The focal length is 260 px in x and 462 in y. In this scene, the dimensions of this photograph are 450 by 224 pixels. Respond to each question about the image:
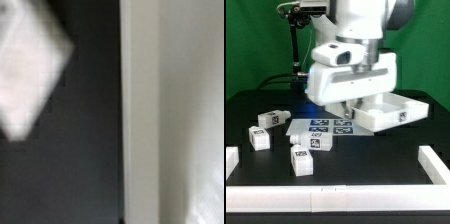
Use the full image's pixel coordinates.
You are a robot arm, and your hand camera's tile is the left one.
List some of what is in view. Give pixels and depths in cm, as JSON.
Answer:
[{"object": "tagged white block", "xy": [0, 25], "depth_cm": 10.9}]

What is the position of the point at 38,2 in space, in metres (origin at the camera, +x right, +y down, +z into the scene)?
(-0.035, -0.030, 0.125)

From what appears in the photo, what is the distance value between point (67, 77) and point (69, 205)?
43mm

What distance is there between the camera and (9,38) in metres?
0.109

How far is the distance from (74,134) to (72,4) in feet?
0.134

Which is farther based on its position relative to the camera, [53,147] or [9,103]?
[53,147]

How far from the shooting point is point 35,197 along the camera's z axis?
153 millimetres

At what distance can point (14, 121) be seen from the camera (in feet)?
0.376

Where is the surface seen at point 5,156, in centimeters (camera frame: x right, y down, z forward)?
(-6.0, 1.4, 14.9)

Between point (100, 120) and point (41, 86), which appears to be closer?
point (41, 86)

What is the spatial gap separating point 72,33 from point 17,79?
36mm

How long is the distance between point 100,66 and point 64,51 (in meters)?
0.024

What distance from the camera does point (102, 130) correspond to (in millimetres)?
146

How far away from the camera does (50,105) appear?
14.5 centimetres

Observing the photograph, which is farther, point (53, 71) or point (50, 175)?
point (50, 175)

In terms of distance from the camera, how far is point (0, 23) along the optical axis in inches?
4.28

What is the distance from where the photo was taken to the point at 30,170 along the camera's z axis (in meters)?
0.150

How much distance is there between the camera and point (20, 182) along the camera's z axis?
15.2 cm
